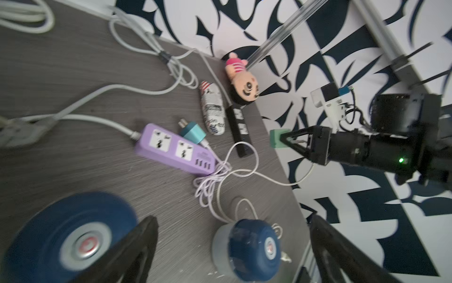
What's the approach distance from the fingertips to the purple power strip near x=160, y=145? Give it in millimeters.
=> The purple power strip near x=160, y=145 is 188 millimeters ahead.
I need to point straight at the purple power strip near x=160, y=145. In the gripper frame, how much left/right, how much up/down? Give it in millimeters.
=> It's 127 millimeters to the left and 57 millimeters down.
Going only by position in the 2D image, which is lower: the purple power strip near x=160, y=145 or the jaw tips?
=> The jaw tips are lower in the 2D image.
